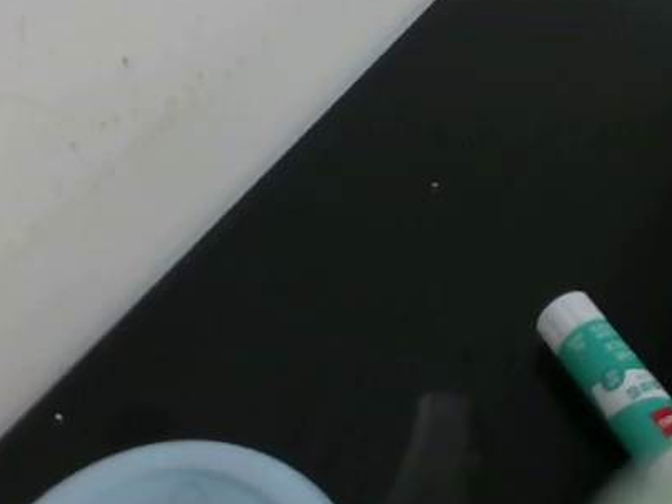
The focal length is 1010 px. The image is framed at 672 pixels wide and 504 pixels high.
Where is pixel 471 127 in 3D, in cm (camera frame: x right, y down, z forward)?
(6.7, -6.1, 49.6)

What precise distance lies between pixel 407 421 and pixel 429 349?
0.04m

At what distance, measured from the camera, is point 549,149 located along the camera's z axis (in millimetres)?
481

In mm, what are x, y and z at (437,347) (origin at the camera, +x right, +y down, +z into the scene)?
(41, 38, 407)

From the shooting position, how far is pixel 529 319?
413 mm

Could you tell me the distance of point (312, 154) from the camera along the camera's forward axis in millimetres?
483

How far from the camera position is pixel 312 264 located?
1.443 feet

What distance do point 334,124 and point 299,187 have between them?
43 millimetres

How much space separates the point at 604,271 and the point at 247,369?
0.508 ft

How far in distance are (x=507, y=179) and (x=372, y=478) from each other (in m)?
0.17

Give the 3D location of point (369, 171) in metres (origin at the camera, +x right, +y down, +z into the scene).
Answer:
(0.016, -0.038, 0.478)

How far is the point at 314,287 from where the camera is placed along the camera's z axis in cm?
43.1

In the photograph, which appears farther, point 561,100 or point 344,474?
point 561,100

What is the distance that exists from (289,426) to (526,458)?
0.290ft

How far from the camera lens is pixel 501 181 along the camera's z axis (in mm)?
468

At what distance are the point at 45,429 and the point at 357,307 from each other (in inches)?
5.11

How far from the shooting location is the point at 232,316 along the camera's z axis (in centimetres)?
42.4

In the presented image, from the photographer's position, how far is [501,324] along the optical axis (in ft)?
1.36

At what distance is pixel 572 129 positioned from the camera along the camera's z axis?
49.0cm
